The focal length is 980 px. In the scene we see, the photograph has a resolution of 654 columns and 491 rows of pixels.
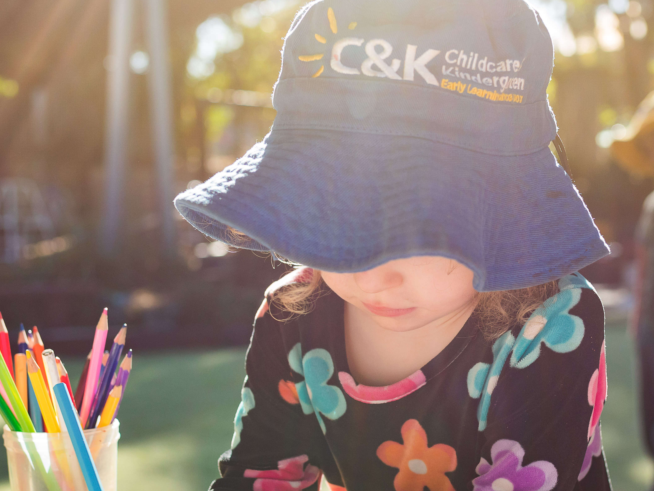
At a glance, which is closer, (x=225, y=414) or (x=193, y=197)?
(x=193, y=197)

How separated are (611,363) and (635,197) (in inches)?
325

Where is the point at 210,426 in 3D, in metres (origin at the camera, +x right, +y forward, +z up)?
(-0.57, 4.75, -0.88)

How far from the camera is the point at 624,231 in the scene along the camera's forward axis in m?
14.6

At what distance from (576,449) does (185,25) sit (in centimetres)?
974

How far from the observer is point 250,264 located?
9.35 metres

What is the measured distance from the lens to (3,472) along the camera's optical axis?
3967 millimetres

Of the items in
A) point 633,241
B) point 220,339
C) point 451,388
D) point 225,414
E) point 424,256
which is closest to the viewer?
point 424,256

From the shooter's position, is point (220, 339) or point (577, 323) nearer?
point (577, 323)

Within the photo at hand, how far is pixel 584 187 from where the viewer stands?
35.6 ft

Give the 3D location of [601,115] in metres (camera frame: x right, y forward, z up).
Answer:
(5.90, 21.13, 2.77)

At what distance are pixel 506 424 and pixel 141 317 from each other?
22.3ft

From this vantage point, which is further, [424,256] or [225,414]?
[225,414]

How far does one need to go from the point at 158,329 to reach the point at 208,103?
816 centimetres

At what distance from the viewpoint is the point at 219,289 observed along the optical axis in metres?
8.17

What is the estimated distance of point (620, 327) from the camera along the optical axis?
8722 mm

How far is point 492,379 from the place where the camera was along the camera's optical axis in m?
1.08

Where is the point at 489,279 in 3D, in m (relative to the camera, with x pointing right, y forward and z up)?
(0.16, 0.95, -0.03)

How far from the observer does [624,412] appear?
5.35m

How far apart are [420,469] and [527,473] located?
18 centimetres

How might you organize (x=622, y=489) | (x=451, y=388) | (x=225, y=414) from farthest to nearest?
(x=225, y=414)
(x=622, y=489)
(x=451, y=388)

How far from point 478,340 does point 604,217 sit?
13.6 m

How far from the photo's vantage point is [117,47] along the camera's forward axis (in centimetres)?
907
